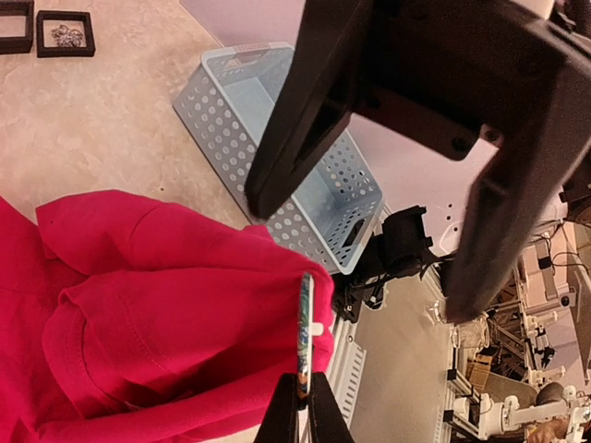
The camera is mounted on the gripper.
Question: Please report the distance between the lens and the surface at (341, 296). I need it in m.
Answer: 0.45

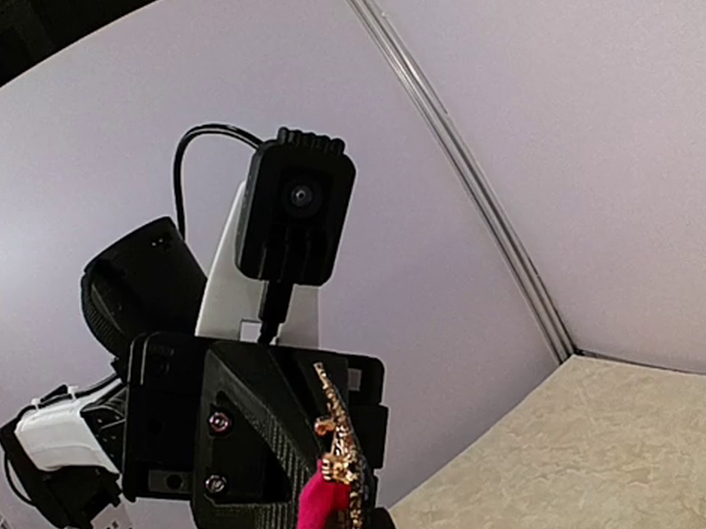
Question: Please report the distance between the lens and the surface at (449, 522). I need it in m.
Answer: 0.66

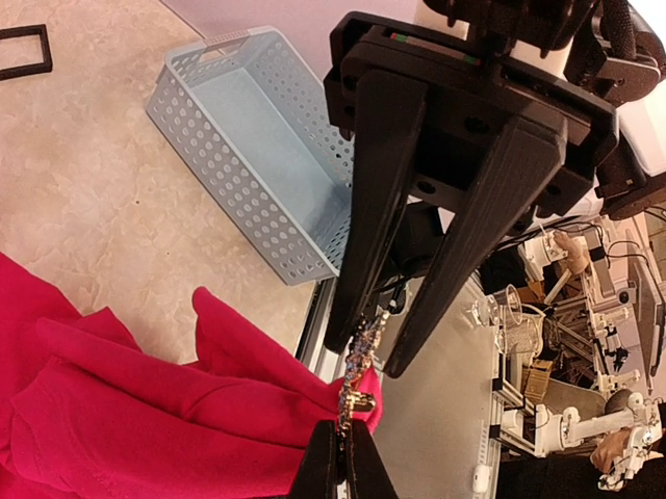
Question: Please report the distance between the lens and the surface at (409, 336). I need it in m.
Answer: 0.09

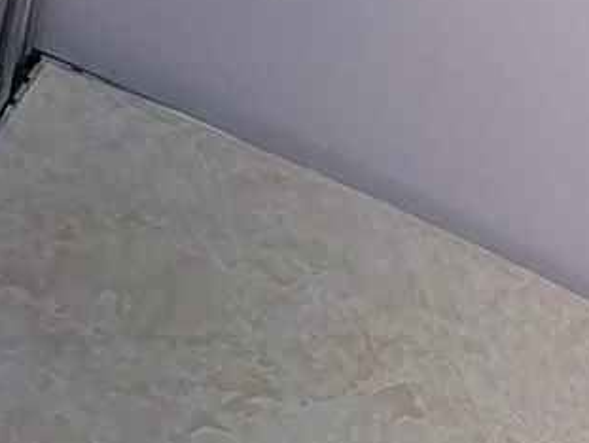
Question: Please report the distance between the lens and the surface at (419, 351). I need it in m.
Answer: 0.49

